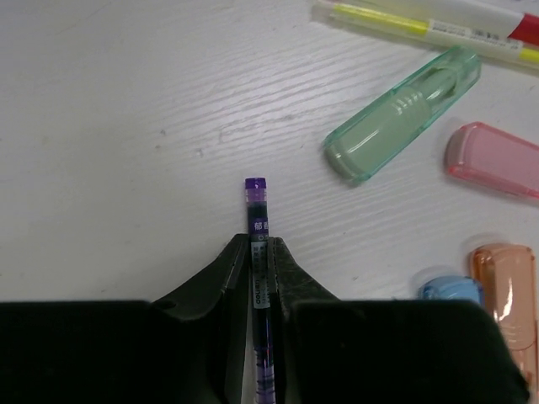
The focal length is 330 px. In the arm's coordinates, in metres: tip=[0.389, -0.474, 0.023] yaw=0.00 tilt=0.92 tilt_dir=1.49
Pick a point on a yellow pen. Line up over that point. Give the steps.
Yellow pen: at (431, 31)
Spot straight below the gripper: (258, 242)
Gap right in the picture ≈ 0.081 m
Gap up in the picture ≈ 0.098 m
Picture right, in the arm's axes = (cos(yaw), sin(yaw)) = (cos(0.00), sin(0.00)) = (1.000, 0.000)
Picture up, in the arm's axes = (-sin(yaw), cos(yaw)) = (0.000, 1.000)
Move = gap right × picture right + gap up × picture up = 0.081 × (1.000, 0.000) + 0.098 × (0.000, 1.000) = (0.081, 0.098) m
Goal = tip + move = (0.389, -0.474) + (0.081, 0.098) = (0.470, -0.376) m
Length of the move = √(0.081² + 0.098²) = 0.127 m
Lined up already (within 0.02 m)? 0.127 ≥ 0.02, so no
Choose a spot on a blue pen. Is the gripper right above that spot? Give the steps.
Blue pen: at (255, 185)
Spot straight below the gripper: (258, 242)
Gap right in the picture ≈ -0.002 m
Gap up in the picture ≈ 0.025 m
Picture right, in the arm's axes = (cos(yaw), sin(yaw)) = (cos(0.00), sin(0.00)) = (1.000, 0.000)
Picture up, in the arm's axes = (-sin(yaw), cos(yaw)) = (0.000, 1.000)
Move = gap right × picture right + gap up × picture up = -0.002 × (1.000, 0.000) + 0.025 × (0.000, 1.000) = (-0.002, 0.025) m
Goal = tip + move = (0.389, -0.474) + (-0.002, 0.025) = (0.387, -0.449) m
Length of the move = √((-0.002)² + 0.025²) = 0.025 m
Lined up (within 0.02 m)? 0.025 ≥ 0.02, so no
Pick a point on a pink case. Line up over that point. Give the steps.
Pink case: at (485, 156)
Spot straight below the gripper: (258, 242)
Gap right in the picture ≈ 0.105 m
Gap up in the picture ≈ 0.039 m
Picture right, in the arm's axes = (cos(yaw), sin(yaw)) = (cos(0.00), sin(0.00)) = (1.000, 0.000)
Picture up, in the arm's axes = (-sin(yaw), cos(yaw)) = (0.000, 1.000)
Move = gap right × picture right + gap up × picture up = 0.105 × (1.000, 0.000) + 0.039 × (0.000, 1.000) = (0.105, 0.039) m
Goal = tip + move = (0.389, -0.474) + (0.105, 0.039) = (0.494, -0.435) m
Length of the move = √(0.105² + 0.039²) = 0.112 m
Lined up already (within 0.02 m)? 0.112 ≥ 0.02, so no
